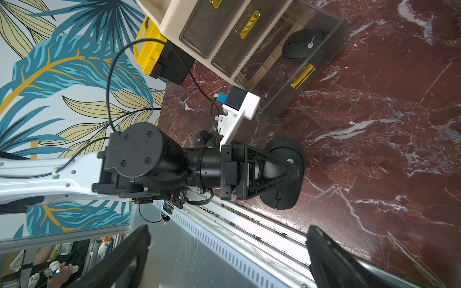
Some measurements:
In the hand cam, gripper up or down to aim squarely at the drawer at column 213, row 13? up
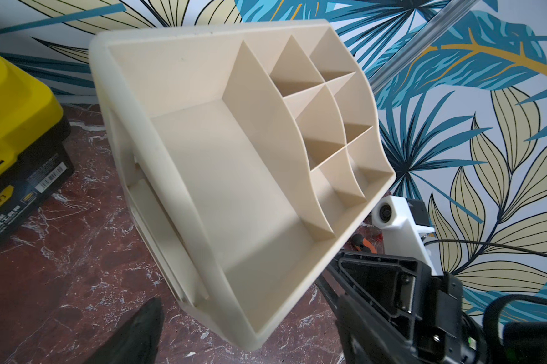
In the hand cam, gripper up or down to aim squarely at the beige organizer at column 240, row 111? up
